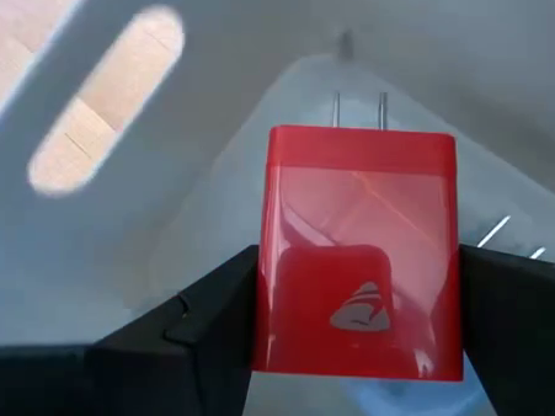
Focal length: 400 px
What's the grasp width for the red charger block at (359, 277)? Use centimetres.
4.2cm
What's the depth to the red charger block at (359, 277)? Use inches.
3.3in
